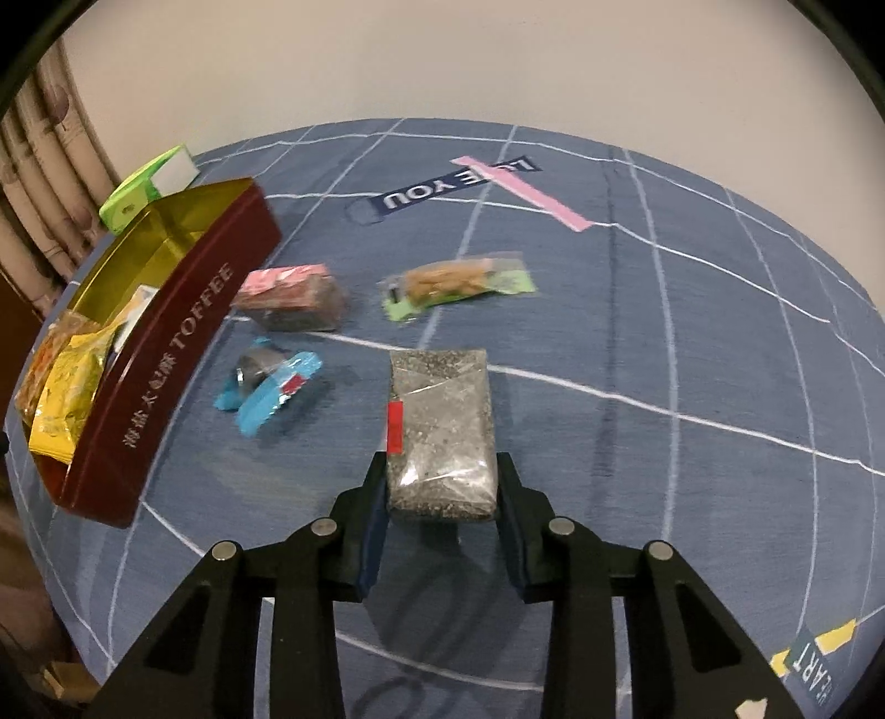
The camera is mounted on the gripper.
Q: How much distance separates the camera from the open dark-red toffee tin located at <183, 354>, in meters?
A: 0.152m
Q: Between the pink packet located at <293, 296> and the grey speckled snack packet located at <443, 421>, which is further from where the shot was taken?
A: the pink packet
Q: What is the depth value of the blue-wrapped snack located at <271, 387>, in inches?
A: 4.9in
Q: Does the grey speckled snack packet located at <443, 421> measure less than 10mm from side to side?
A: no
